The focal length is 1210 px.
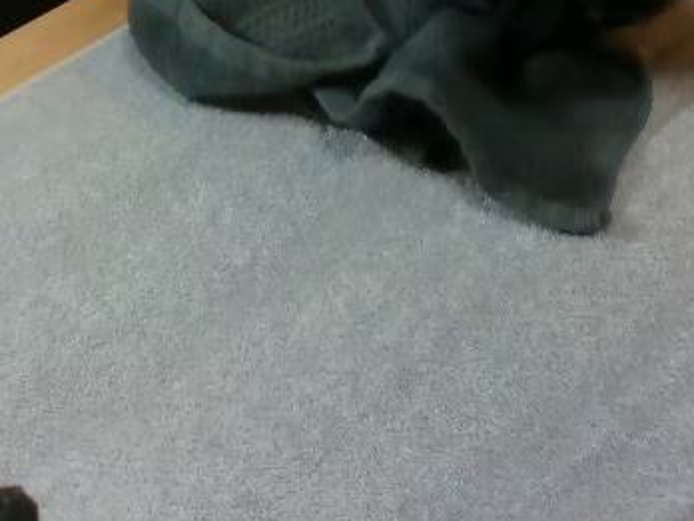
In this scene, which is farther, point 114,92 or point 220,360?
point 114,92

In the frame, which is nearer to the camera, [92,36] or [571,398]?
[571,398]

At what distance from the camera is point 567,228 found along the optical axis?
0.567m

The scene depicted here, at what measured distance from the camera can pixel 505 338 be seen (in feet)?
1.741

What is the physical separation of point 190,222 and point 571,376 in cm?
20.5

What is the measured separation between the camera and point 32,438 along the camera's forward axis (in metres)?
0.523

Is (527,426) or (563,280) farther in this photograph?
(563,280)

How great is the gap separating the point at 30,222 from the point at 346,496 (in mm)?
232

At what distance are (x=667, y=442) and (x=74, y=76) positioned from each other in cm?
38.8

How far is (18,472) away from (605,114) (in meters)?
0.330

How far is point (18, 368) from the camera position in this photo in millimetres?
549

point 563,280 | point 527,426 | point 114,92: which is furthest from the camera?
point 114,92

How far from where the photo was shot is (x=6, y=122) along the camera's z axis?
66.8cm

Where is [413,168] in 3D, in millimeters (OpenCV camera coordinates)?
(34, -46, 609)

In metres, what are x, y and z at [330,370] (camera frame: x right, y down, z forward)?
(-0.007, 0.048, 0.529)

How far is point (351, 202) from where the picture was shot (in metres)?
0.598

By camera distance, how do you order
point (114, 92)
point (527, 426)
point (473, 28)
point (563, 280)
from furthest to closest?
1. point (114, 92)
2. point (473, 28)
3. point (563, 280)
4. point (527, 426)

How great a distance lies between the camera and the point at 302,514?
48.2 cm

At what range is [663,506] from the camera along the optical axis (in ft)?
1.534

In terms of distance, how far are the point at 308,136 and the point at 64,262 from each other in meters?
0.141

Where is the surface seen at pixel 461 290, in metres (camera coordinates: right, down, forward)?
(0.052, 0.014, 0.552)

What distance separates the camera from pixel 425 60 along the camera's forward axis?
58.9 cm

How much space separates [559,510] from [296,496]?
104 millimetres
